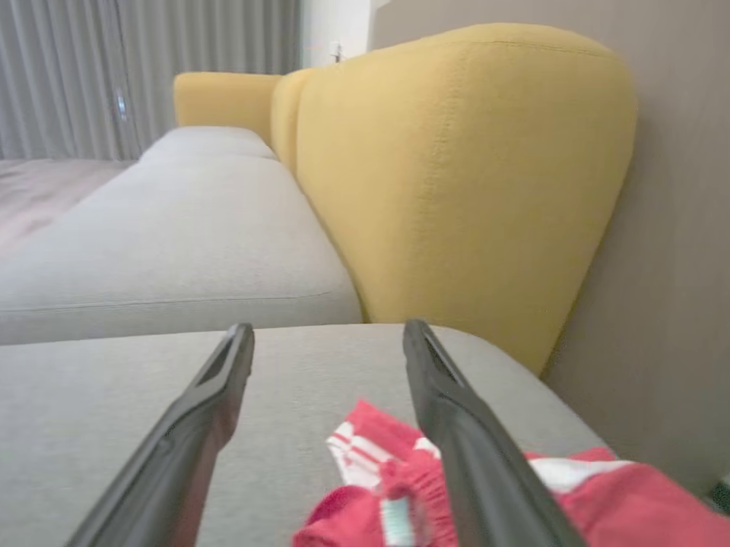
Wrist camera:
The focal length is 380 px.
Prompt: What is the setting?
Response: It is an indoor room, seen from close to a piece of upholstered furniture beside a wall.

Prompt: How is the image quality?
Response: The scene is evenly lit, but the picture looks a little soft.

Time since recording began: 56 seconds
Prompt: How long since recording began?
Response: It has been 56 seconds since recording began.

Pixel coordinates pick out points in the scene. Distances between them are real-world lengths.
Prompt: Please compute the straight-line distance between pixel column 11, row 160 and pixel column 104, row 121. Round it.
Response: approx. 82 centimetres

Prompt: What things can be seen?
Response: A grey and yellow sofa, a red and white cloth item, grey curtains, a wall and two dark gripper fingers are in view.

